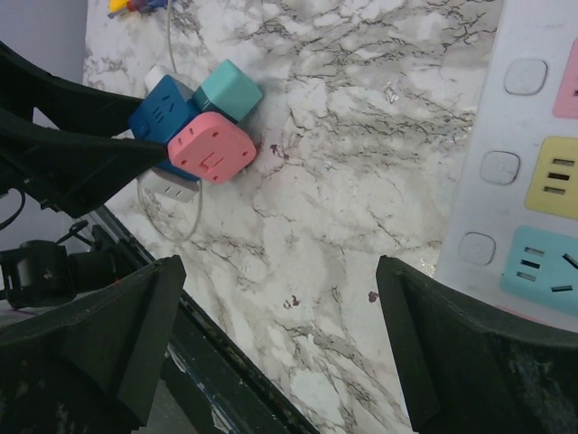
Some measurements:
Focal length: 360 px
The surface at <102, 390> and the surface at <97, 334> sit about 1.5 centimeters from each other.
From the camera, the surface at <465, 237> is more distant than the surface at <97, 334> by 9.8 centimeters.
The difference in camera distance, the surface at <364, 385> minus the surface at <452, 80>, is 5.9 centimeters.
